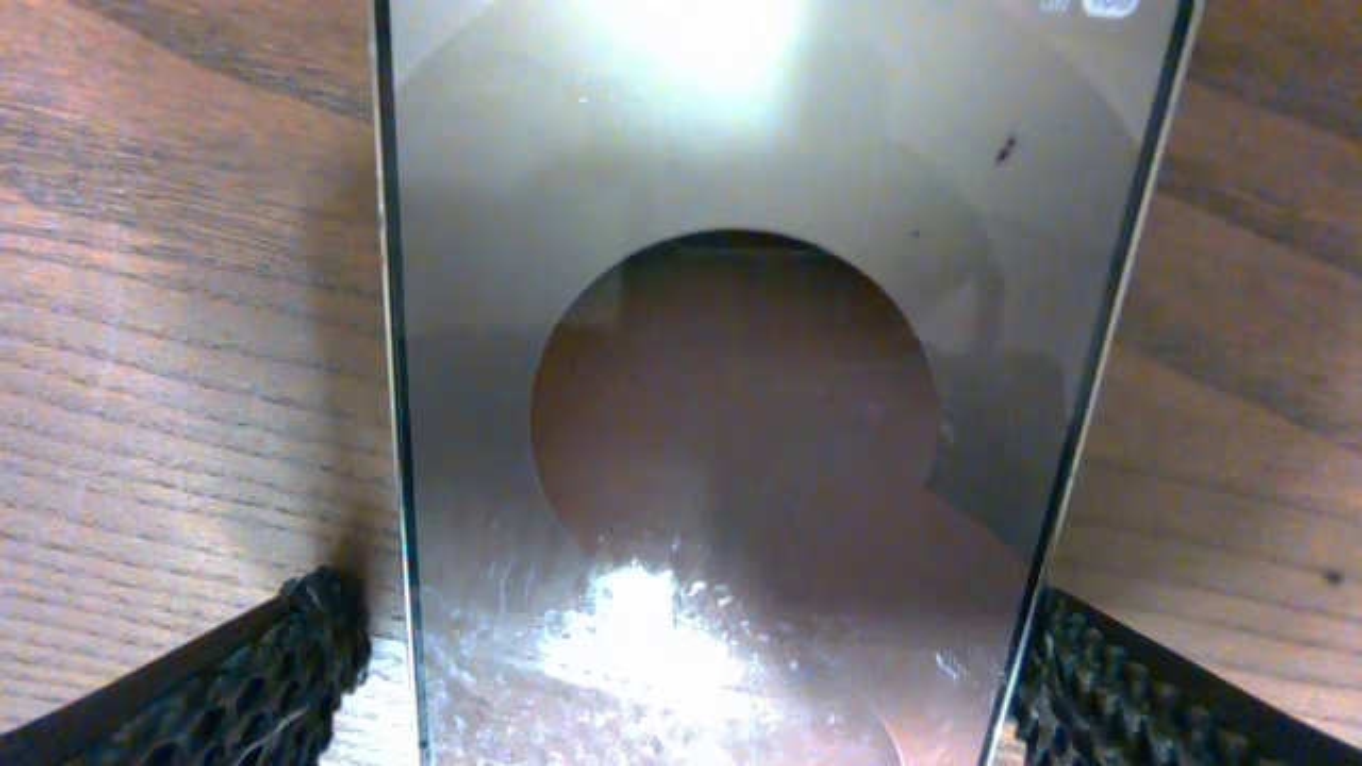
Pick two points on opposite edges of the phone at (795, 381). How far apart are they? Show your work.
Physical size: about 8.5 cm
Opposite edges: (392, 381), (1097, 381)
Apparent size = 1097 - 392 = 705 px
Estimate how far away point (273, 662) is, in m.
0.076
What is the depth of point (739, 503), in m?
0.088
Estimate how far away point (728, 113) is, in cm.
7.2
